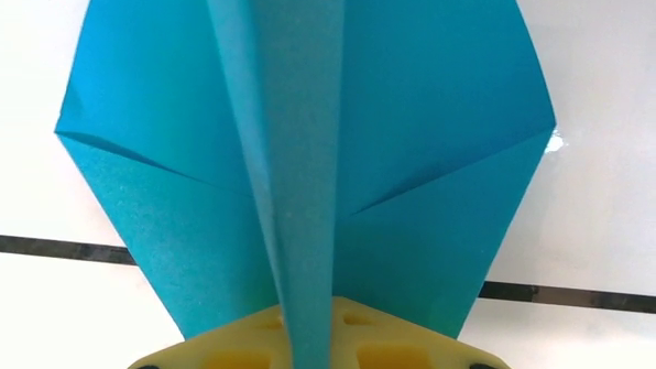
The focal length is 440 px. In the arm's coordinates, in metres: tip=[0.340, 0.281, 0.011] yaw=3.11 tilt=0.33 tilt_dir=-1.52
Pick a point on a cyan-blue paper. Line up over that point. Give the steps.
Cyan-blue paper: pixel (375, 169)
Going straight down, the gripper lands at: (313, 320)
Error right in the image ≈ 0.013 m
Error up in the image ≈ 0.033 m
Image right, in the arm's axes = (cos(yaw), sin(yaw)) = (cos(3.11), sin(3.11)) = (-1.000, 0.032)
Image up, in the arm's axes = (-sin(yaw), cos(yaw)) = (-0.032, -1.000)
Move = error right × image right + error up × image up = 0.013 × (-1.000, 0.032) + 0.033 × (-0.032, -1.000) = (-0.014, -0.033) m
New position = tip + move = (0.340, 0.281) + (-0.014, -0.033) = (0.326, 0.248) m
Distance to move = √((-0.014)² + (-0.033)²) = 0.036 m
Already lined up (within 0.02 m)? 0.036 ≥ 0.02, so no
